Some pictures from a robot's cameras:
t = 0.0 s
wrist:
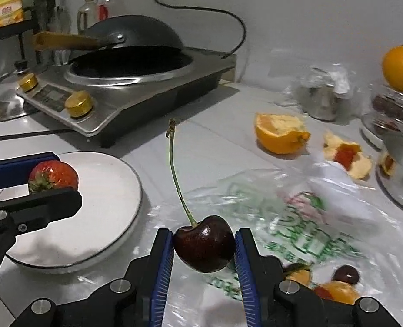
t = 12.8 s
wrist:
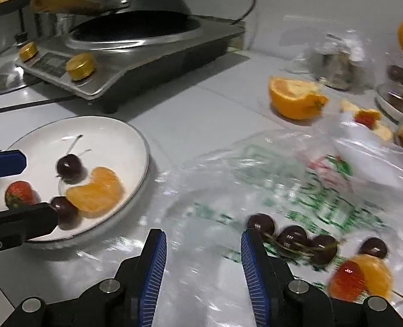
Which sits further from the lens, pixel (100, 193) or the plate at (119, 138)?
the plate at (119, 138)

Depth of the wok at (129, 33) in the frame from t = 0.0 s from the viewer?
50.6cm

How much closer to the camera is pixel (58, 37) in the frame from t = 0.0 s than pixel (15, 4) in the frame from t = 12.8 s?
39.8cm

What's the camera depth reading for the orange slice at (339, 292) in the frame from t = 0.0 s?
19.2cm

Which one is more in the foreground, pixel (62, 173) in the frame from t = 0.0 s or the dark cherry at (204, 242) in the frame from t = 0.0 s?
the dark cherry at (204, 242) in the frame from t = 0.0 s

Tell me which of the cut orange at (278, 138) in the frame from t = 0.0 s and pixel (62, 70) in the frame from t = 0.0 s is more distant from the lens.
pixel (62, 70) in the frame from t = 0.0 s

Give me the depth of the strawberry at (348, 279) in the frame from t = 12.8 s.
16.2cm

